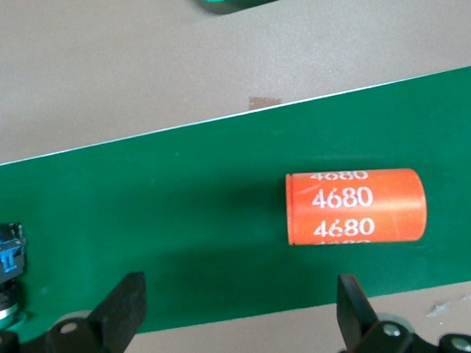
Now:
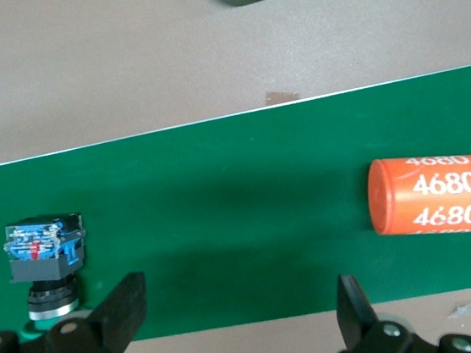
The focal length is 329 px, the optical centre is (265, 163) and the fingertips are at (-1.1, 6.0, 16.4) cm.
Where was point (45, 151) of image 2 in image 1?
[37, 154]
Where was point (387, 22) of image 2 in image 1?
[365, 30]
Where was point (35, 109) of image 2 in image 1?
[27, 113]
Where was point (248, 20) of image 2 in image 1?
[231, 28]
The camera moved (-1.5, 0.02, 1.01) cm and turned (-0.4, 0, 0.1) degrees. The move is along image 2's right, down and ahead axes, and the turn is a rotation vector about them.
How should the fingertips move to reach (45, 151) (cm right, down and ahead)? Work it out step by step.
Match in image 1: (37, 154)
Lens distortion: small
Corrected for the turn = (37, 154) rotated by (0.4, 0, -0.1) degrees = (37, 152)
Shift in x = 37 - 45 = -8 px, too small to triangulate
Depth ≈ 30.1 cm
Right of the camera ≈ -20.5 cm
Down from the camera ≈ -1.1 cm
Offset = (right, down, depth) - fingertips = (-20.5, -1.1, 30.1) - (-1.1, 6.0, 16.4) = (-19.4, -7.1, 13.7) cm
Between the fingers? no
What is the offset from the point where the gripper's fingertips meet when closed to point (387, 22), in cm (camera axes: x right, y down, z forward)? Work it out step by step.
Match in image 1: (365, 30)
Lens distortion: small
Corrected for the turn = (365, 30) rotated by (0.4, 0, -0.1) degrees = (365, 27)
Shift in x = 365 - 387 = -22 px
Pixels from centre = 365 - 265 = 100 px
Depth = (focal length × move right - pixels from centre × move ahead) / shift = (329 × (-1.5) - 100 × 1.01) / (-22) = (-493.5 - 101) / (-22) = -594.5 / (-22) = 27.0 cm
Right of the camera ≈ 10.1 cm
Down from the camera ≈ -11.7 cm
Offset = (right, down, depth) - fingertips = (10.1, -11.7, 27.0) - (-1.1, 6.0, 16.4) = (11.2, -17.7, 10.6) cm
Between the fingers? no
